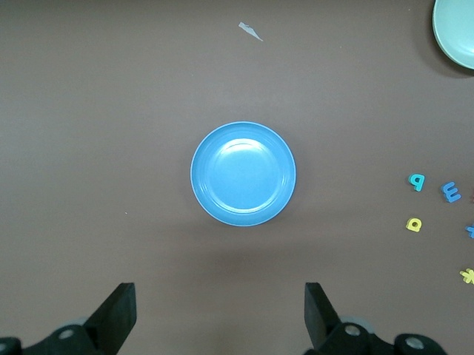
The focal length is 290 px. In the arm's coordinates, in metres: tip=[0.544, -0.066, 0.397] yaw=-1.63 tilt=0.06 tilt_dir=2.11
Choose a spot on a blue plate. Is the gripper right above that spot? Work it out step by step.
Blue plate: at (244, 174)
Spot straight below the gripper: (243, 187)
Gap right in the picture ≈ 0.001 m
Gap up in the picture ≈ 0.027 m
Picture right, in the arm's axes = (cos(yaw), sin(yaw)) = (cos(-1.63), sin(-1.63)) = (-0.059, -0.998)
Picture up, in the arm's axes = (-sin(yaw), cos(yaw)) = (0.998, -0.059)
Move = gap right * picture right + gap up * picture up = 0.001 * (-0.059, -0.998) + 0.027 * (0.998, -0.059) = (0.027, -0.003) m
Goal = tip + move = (0.544, -0.066) + (0.027, -0.003) = (0.571, -0.069) m
Distance to move = sqrt(0.027^2 + (-0.003)^2) = 0.027 m
Lined up (within 0.02 m)? 0.027 >= 0.02, so no
